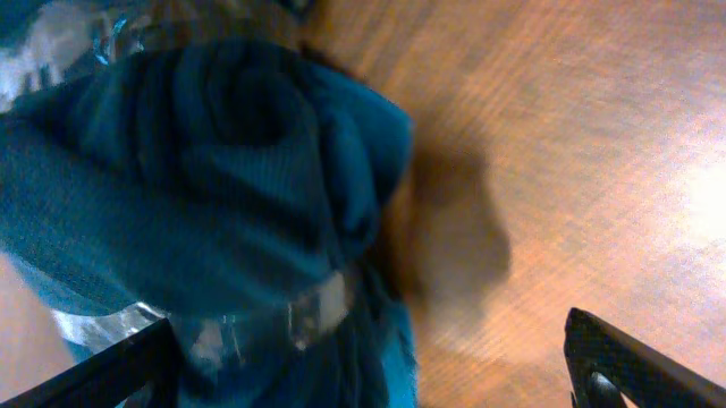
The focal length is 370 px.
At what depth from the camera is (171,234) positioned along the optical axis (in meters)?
0.090

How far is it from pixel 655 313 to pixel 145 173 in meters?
0.154

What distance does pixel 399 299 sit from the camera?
5.69 inches

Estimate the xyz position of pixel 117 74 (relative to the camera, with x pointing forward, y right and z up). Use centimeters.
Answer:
(10.5, -6.9, 3.7)

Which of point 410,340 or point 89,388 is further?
point 410,340

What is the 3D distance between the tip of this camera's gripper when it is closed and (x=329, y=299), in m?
0.019

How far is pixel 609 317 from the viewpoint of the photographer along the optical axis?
0.385ft

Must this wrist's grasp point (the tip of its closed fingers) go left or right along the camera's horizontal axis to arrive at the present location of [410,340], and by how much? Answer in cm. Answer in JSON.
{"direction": "right", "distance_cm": 2.0}

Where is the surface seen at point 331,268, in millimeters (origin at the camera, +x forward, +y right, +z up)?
(111, -8, -20)

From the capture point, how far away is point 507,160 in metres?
0.116

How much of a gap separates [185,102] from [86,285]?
0.057m

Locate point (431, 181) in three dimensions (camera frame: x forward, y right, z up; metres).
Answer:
(0.127, 0.025, 0.007)

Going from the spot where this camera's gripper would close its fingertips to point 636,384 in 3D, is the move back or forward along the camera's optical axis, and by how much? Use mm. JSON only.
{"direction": "back", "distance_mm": 31}

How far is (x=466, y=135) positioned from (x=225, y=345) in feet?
0.303

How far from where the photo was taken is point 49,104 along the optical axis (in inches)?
4.09

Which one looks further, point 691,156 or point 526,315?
point 526,315

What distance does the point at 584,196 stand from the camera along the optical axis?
0.362ft

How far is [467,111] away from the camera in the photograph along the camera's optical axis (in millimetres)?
116

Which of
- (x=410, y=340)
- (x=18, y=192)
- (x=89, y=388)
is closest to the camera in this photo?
(x=89, y=388)

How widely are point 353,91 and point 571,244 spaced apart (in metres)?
0.086

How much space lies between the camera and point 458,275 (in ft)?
0.436

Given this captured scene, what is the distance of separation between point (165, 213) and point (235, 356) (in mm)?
40

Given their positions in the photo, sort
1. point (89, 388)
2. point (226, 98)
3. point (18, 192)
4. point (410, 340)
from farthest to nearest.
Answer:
1. point (410, 340)
2. point (226, 98)
3. point (18, 192)
4. point (89, 388)

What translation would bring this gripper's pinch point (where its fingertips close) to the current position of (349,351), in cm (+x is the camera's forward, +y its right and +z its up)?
(2.0, -0.3, -1.2)

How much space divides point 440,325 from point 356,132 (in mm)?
79

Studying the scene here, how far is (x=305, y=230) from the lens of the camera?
0.349 ft
